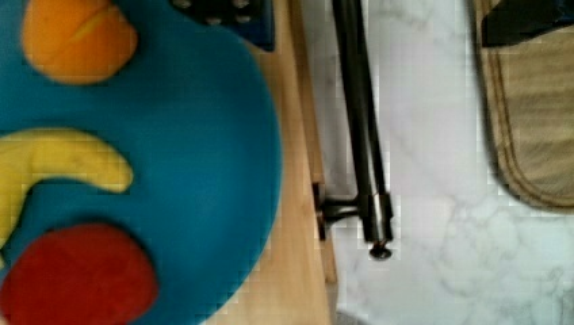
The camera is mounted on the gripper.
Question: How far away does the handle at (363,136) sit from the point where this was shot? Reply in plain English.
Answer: The depth of the handle at (363,136) is 300 mm.

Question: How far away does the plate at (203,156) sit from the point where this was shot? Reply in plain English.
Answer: The depth of the plate at (203,156) is 268 mm.

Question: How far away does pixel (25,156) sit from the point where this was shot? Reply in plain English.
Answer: The depth of pixel (25,156) is 257 mm.

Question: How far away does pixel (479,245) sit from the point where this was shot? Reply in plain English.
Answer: The depth of pixel (479,245) is 376 mm.

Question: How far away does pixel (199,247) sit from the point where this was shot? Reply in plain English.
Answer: The depth of pixel (199,247) is 270 mm.

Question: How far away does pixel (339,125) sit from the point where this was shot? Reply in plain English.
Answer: The depth of pixel (339,125) is 393 mm.

